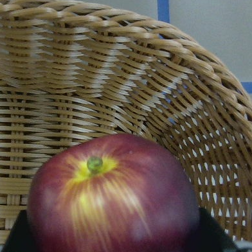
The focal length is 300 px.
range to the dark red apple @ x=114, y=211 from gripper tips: 4.6 cm.
